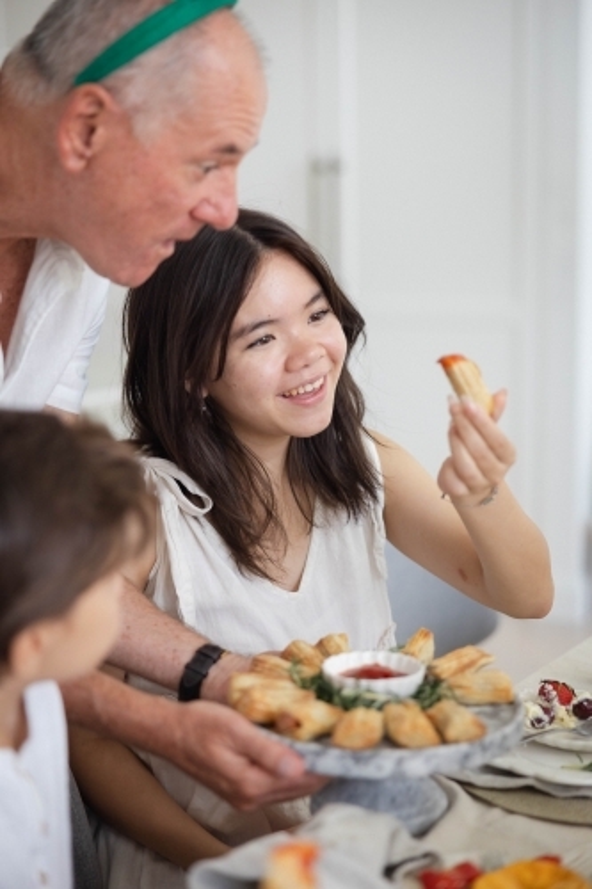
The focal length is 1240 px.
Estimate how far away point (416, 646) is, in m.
1.380
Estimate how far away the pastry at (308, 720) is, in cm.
119.6
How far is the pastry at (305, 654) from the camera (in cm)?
139.7
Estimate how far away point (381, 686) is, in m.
1.317
